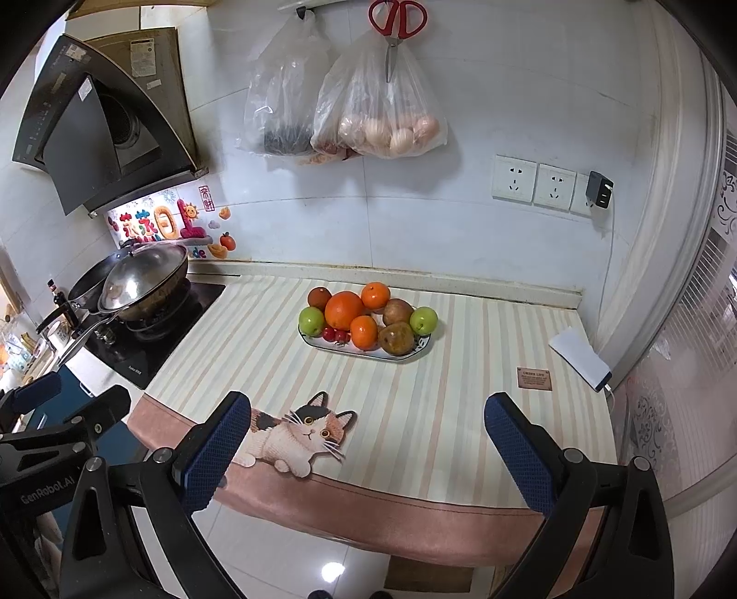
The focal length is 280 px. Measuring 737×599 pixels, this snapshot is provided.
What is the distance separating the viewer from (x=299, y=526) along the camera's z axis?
343mm

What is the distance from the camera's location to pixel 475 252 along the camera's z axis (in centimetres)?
61.3

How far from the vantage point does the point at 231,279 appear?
32.55 inches

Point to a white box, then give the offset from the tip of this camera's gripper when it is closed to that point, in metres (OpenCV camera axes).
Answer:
(579, 357), offset (0.458, 0.059, 0.353)

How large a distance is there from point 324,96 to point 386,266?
1.421 ft

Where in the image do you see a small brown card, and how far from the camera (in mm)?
[535, 379], 478 mm

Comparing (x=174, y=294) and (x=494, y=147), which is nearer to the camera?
(x=494, y=147)

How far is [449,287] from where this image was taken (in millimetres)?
682

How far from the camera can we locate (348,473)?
390mm

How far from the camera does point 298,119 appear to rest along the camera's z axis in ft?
1.31

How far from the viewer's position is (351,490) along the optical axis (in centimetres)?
36.6

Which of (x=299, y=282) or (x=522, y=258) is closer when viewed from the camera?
(x=522, y=258)

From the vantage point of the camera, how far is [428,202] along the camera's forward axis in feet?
1.85

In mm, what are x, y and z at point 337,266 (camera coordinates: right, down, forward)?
(-75, -124, 742)

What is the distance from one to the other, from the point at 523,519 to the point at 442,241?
0.58m

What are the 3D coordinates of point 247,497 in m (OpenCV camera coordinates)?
(-0.190, 0.294, 0.356)

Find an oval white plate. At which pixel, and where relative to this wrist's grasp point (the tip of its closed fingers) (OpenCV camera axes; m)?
(364, 353), offset (-0.004, 0.042, 0.428)

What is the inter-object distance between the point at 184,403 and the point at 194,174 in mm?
531

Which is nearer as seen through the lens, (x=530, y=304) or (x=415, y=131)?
(x=415, y=131)

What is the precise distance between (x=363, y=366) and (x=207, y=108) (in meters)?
0.72
